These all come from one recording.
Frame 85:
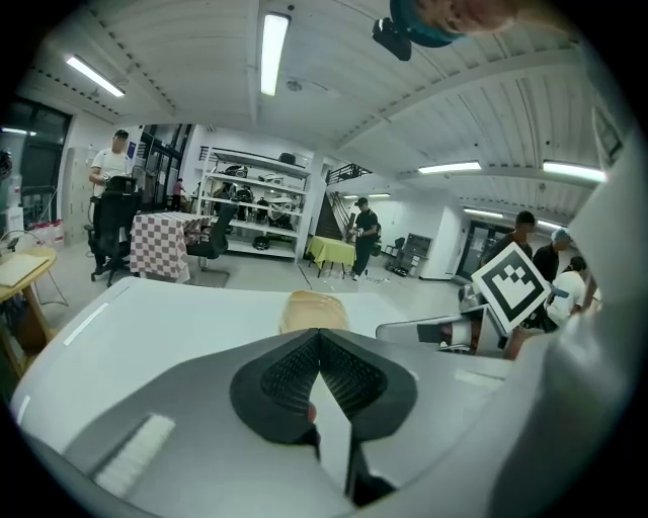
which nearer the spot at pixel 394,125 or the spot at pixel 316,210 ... the spot at pixel 394,125
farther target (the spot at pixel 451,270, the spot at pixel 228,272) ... the spot at pixel 451,270
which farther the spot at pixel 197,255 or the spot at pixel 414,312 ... the spot at pixel 414,312
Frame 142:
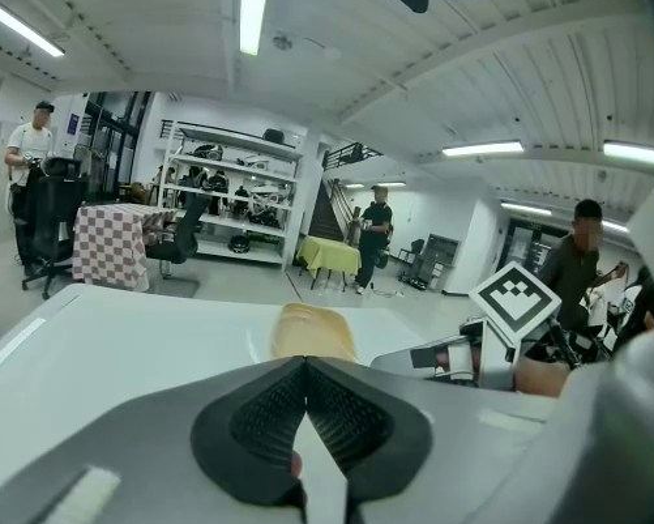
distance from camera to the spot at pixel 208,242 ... 2.91 m
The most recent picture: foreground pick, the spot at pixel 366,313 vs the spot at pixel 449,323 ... the spot at pixel 366,313
